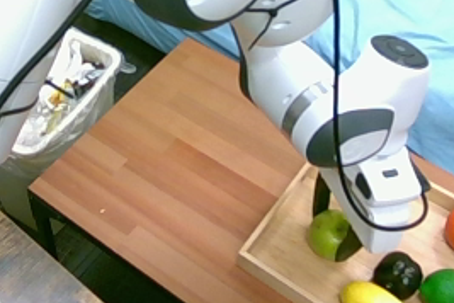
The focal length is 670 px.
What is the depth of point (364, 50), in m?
0.750
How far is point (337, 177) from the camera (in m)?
0.894
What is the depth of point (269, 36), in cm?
57.7
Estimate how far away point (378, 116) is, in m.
0.720
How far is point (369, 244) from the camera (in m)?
0.819
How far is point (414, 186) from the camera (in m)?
0.790
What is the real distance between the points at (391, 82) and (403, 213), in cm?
17.6
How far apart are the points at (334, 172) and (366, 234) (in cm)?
10.0
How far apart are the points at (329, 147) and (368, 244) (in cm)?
18.8
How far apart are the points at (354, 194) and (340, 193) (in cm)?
3.6
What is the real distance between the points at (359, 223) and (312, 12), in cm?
40.2
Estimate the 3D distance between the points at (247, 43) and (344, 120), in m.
0.131
